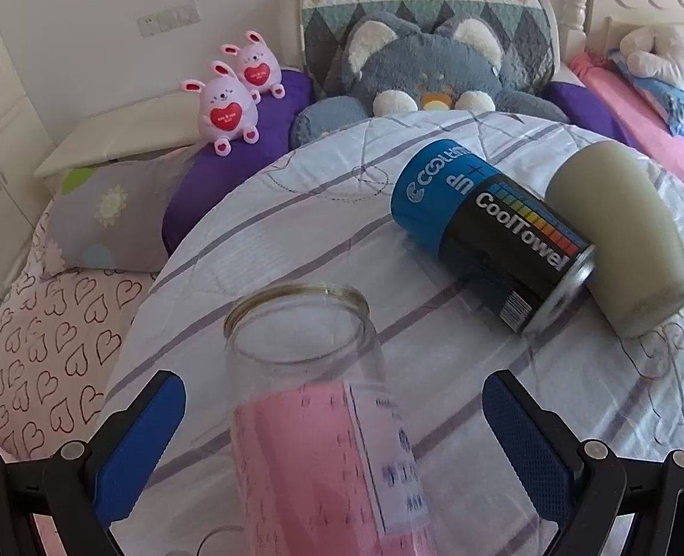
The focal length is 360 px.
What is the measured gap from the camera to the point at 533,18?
655 millimetres

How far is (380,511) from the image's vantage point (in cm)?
9.0

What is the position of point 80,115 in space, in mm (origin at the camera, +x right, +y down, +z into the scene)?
(-1194, -740, 1202)

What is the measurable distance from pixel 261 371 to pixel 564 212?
0.19 metres

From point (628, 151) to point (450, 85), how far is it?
2.021 ft

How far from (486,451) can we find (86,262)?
106.8 centimetres

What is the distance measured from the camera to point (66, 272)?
873 mm

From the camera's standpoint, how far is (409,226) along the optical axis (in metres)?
0.20

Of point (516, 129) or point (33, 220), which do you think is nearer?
point (516, 129)

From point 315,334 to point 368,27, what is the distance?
0.82m

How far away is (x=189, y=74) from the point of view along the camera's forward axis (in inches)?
42.18

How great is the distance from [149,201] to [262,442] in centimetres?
83.9

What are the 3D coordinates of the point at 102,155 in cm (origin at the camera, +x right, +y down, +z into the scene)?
(-77.3, -39.4, 92.6)

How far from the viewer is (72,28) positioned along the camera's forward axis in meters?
0.85

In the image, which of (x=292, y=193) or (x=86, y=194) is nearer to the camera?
(x=292, y=193)

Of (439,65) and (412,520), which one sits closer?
(412,520)

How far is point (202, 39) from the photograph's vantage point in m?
0.96

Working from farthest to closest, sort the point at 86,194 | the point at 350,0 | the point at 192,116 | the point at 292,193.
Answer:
the point at 192,116, the point at 86,194, the point at 350,0, the point at 292,193

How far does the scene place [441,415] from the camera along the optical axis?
162mm

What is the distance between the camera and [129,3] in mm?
813

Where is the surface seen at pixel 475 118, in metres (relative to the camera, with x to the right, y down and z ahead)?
(0.137, -0.161, 0.322)

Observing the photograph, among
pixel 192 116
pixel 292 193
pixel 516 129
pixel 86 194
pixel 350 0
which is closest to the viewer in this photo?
pixel 292 193

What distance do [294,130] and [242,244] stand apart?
52.3cm
